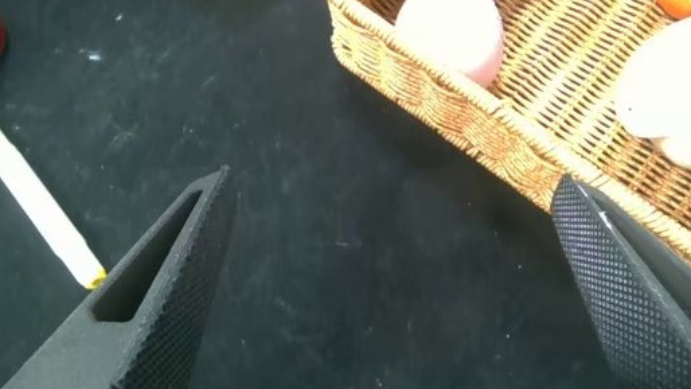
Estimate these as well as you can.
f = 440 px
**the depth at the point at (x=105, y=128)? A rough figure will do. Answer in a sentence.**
The depth is 309 millimetres.

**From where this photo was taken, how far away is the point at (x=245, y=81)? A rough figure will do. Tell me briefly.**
Looks like 306 millimetres.

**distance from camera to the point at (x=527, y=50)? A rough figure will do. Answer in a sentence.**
The camera is 283 millimetres from the point at (x=527, y=50).

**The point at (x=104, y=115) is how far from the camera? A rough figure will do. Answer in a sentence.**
I'd say 312 millimetres.

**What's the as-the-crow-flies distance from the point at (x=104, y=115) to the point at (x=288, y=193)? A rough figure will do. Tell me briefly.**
Best guess: 148 millimetres.

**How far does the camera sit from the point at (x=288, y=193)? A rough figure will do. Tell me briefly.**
279 millimetres, roughly.

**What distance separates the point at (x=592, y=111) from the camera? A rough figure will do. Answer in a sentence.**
It's roughly 267 millimetres from the lens.

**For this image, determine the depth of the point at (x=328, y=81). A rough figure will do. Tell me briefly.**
Close to 299 millimetres.

